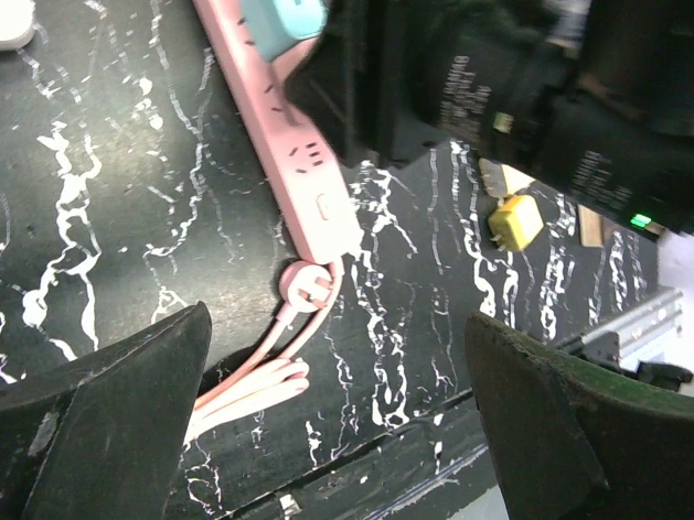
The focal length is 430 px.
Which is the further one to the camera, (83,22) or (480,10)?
(83,22)

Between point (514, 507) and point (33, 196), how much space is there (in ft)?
0.890

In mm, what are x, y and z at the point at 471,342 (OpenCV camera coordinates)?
(40, 27, 140)

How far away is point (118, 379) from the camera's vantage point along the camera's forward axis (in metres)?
0.088

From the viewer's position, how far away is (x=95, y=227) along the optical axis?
0.255m

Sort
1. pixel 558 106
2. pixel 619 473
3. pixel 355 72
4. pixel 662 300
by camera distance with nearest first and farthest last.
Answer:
1. pixel 619 473
2. pixel 558 106
3. pixel 355 72
4. pixel 662 300

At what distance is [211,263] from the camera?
294mm

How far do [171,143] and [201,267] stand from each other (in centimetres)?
8.2

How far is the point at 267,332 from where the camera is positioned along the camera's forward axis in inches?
12.61

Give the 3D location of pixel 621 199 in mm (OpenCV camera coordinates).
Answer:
(89, -20, 141)

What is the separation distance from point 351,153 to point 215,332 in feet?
0.541

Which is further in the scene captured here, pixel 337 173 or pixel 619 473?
pixel 337 173

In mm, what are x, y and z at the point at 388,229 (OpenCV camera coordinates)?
(36, -26, 372)

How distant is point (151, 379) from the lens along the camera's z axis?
0.337 feet

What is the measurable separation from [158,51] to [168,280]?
0.144 meters

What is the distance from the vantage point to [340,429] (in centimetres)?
36.4

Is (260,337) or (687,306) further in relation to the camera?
(687,306)

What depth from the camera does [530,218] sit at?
431mm

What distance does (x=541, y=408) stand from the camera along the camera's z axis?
92mm

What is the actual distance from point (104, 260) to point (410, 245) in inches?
9.51

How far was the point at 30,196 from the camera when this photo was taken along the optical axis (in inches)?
9.30

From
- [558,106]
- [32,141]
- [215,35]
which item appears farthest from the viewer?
[215,35]

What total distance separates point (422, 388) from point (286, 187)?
0.238 m
